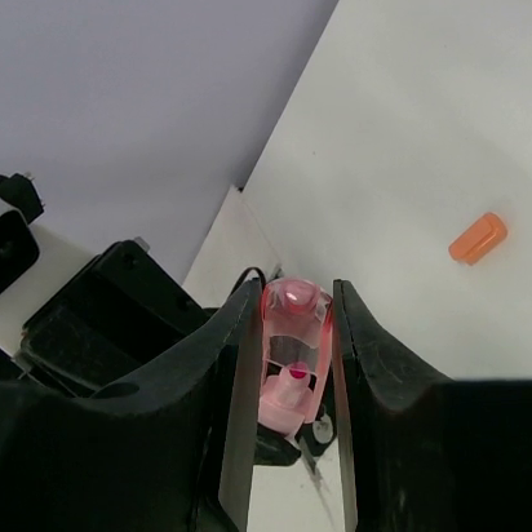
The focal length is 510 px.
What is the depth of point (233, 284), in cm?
69.9
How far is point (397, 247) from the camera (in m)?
0.472
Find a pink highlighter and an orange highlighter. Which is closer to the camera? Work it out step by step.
Pink highlighter: pixel (296, 309), depth: about 15.1 cm
Orange highlighter: pixel (488, 231), depth: about 38.0 cm
Depths: 15.1 < 38.0
Closer to the camera: pink highlighter
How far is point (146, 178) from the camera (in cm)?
68.6
